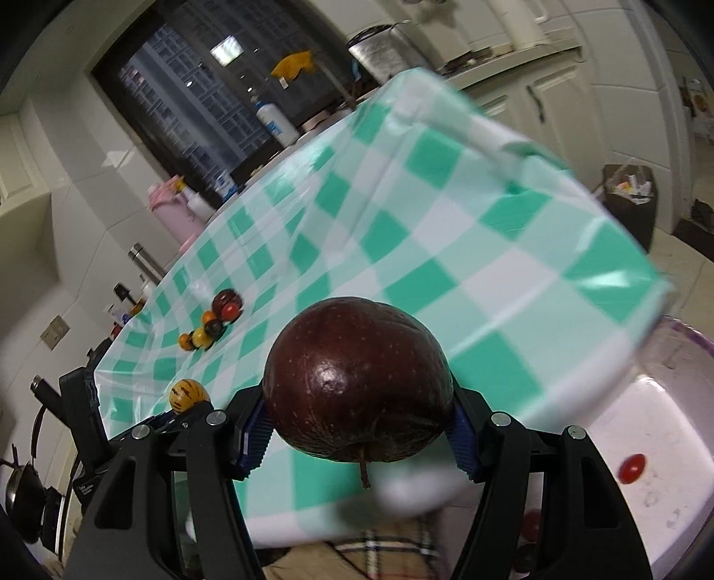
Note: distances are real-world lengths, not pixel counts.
d(the point at 433,394, the point at 296,350) = 4.5 centimeters
d(the point at 524,320, the point at 154,321) = 83.3 centimeters
d(the point at 296,349, the point at 239,171) = 132.0 centimeters
the point at 296,349 observed depth = 8.3 centimeters
camera-to-point at 524,320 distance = 14.2 centimeters
camera proximity the point at 239,171 vs the point at 154,321 = the point at 154,321
estimated depth of the point at 296,350 = 8.3 centimeters
the point at 557,242 camera depth = 15.2 centimeters
